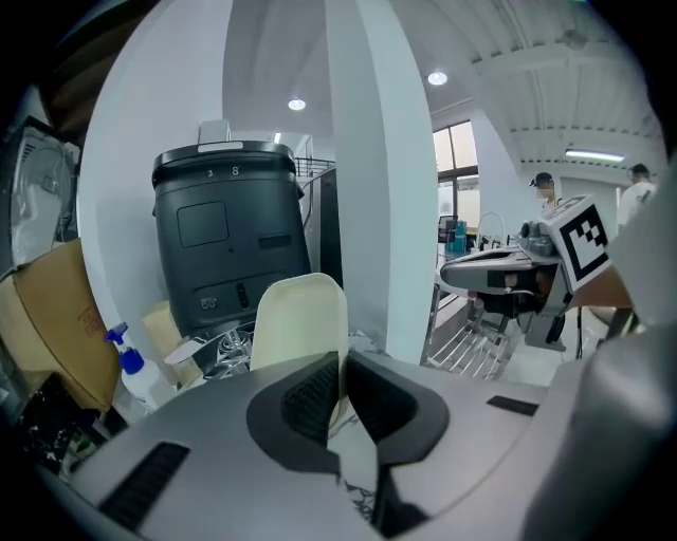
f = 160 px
Let me know the depth of the spot at x=418, y=149. Use a full sentence.
The photo places the spot at x=418, y=149 at a depth of 32.2 centimeters.
Which one is closer to the lens, the black bin located at x=227, y=244 or the spot at x=440, y=232, in this image? Use a full sentence.
Of the black bin located at x=227, y=244 and the spot at x=440, y=232, the shallower in depth is the black bin located at x=227, y=244.
which one closer to camera, the spot at x=286, y=275 or the spot at x=402, y=348? Use a full sentence.
Checking the spot at x=286, y=275 against the spot at x=402, y=348, the one with less depth is the spot at x=402, y=348.
Can you measure the spot at x=402, y=348 to the black bin located at x=227, y=244? Use a full sentence.
A straight line from the spot at x=402, y=348 to the black bin located at x=227, y=244 would be 64.4 centimeters long.
Tell me the distance from the viewpoint to the spot at x=326, y=269. Use a full sentence.
The estimated depth of the spot at x=326, y=269 from the camera is 83.9 centimeters.
Does the spot at x=359, y=159 fall at a range of less than 10 centimeters from the camera?
no
How far does the camera sit from the spot at x=194, y=302? Use a full sentence.
From the viewpoint of this photo, the spot at x=194, y=302 is 41.0 centimeters away.
